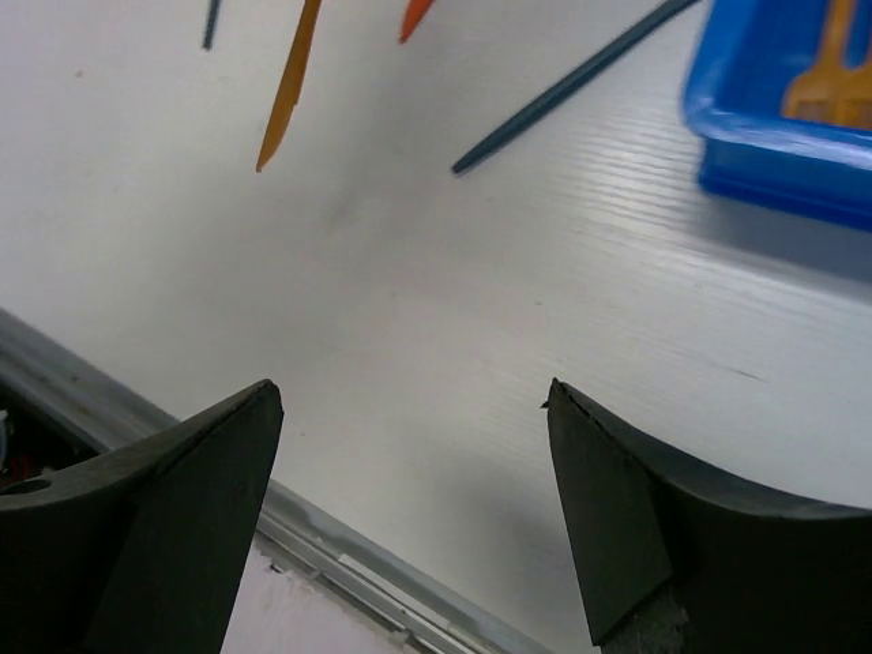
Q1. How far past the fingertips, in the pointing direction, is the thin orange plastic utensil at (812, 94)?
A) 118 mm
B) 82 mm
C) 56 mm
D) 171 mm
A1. A) 118 mm

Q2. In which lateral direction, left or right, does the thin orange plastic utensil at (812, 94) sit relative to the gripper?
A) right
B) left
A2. A) right

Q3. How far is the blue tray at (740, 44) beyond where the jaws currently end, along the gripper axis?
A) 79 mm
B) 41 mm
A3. A) 79 mm

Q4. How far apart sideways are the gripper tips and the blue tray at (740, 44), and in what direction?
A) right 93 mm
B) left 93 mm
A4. A) right 93 mm

